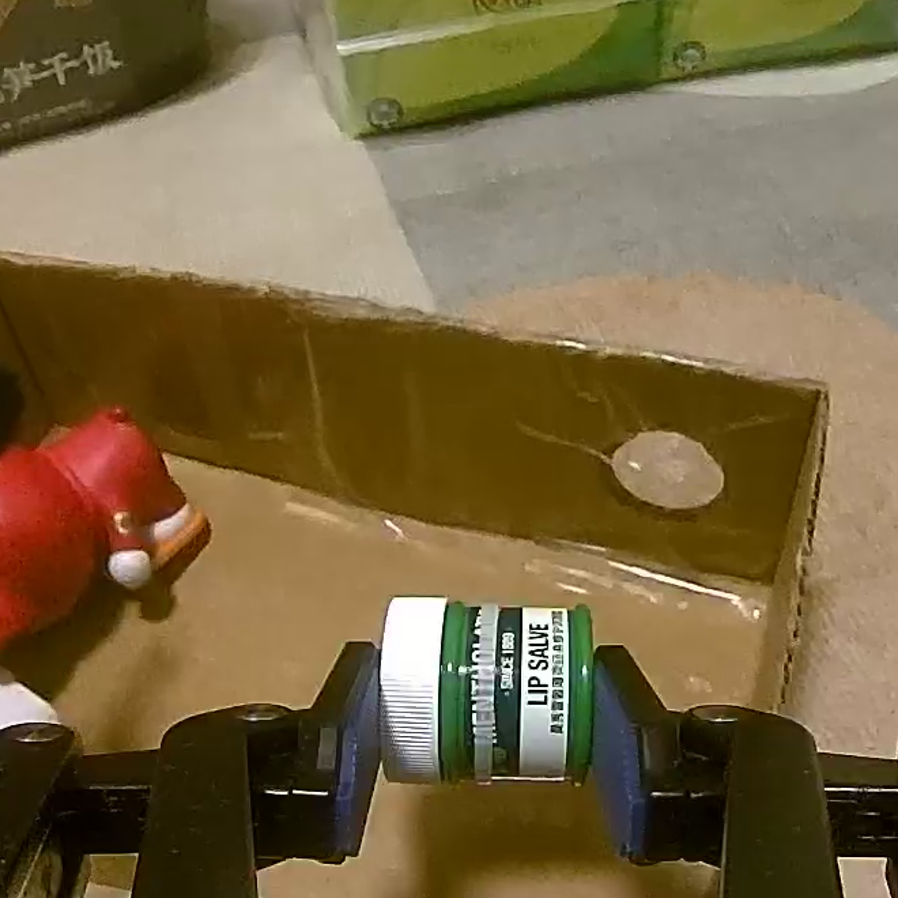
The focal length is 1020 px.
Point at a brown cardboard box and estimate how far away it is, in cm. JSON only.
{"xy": [354, 451], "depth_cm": 24.0}
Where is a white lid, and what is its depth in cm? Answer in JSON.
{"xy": [415, 617], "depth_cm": 13.7}
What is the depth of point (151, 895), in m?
0.064
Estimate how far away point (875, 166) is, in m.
0.354
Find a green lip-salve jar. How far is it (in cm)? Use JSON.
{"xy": [483, 685], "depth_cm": 13.1}
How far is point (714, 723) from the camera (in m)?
0.098
